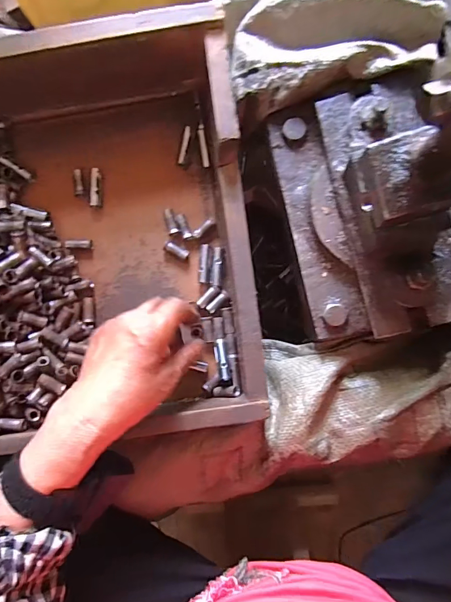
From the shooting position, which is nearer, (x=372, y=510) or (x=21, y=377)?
(x=21, y=377)

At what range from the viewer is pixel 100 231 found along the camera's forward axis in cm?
40.0

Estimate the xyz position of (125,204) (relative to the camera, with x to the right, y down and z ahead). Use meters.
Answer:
(-0.101, -0.094, 0.403)

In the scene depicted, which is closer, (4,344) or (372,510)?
(4,344)

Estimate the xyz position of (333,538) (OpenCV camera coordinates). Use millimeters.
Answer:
(196, 436, 737)

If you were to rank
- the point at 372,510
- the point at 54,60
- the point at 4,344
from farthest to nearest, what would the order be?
the point at 372,510 → the point at 54,60 → the point at 4,344

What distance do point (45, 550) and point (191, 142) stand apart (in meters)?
0.371

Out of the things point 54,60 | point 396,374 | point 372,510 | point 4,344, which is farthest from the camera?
point 372,510

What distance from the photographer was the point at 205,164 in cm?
40.5

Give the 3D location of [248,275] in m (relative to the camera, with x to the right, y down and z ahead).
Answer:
(0.018, -0.021, 0.353)

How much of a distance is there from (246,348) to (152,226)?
0.511 ft

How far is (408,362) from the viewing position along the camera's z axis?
1.299ft

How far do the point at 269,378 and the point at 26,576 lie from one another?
0.883ft

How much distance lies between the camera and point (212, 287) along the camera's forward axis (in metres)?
0.396

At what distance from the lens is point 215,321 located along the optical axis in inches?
15.56

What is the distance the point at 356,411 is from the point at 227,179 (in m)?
0.238

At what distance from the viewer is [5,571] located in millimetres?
252

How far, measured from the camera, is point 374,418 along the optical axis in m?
0.376

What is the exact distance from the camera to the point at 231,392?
38.1cm

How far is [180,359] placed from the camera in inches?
13.33

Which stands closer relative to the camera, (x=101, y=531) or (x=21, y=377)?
(x=21, y=377)

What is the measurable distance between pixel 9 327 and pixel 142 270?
0.134 m

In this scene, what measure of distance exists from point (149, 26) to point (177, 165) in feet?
0.371
